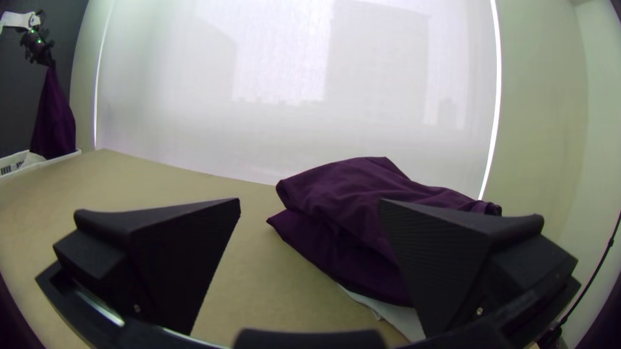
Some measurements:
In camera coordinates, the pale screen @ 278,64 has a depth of 64.8 cm.
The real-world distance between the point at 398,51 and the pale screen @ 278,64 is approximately 37.3 cm.
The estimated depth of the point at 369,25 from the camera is 59.7 cm.
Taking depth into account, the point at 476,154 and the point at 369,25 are 56.4 cm apart.
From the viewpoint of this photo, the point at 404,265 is 7.6 cm away.
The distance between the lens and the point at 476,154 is 61.5 cm.
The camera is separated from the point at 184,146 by 72.4 cm.
